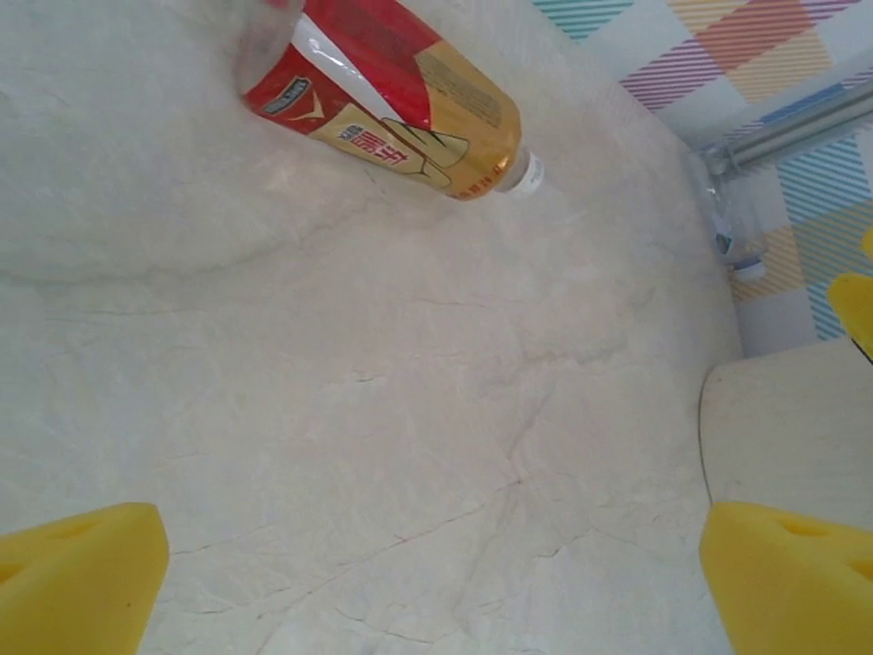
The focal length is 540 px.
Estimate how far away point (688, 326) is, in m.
0.57
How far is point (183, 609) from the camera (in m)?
0.19
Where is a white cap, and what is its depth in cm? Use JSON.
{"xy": [535, 173], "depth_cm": 33.3}
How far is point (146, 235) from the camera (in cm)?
20.8
